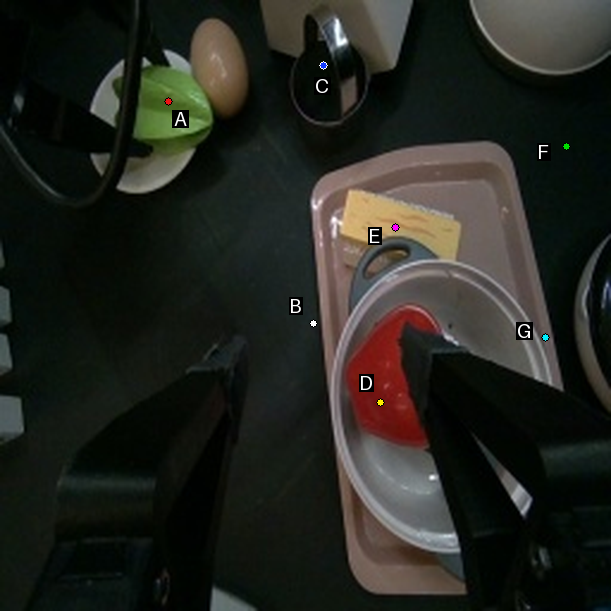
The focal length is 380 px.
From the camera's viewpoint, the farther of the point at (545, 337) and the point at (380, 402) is the point at (545, 337).
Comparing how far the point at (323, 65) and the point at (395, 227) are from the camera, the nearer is the point at (395, 227).
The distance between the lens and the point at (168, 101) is 26.4 cm.
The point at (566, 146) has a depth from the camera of 27.5 cm.
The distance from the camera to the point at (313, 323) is 27.0 cm.
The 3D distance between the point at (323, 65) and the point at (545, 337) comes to 21.3 cm.
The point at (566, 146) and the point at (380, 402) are 21.5 cm apart.
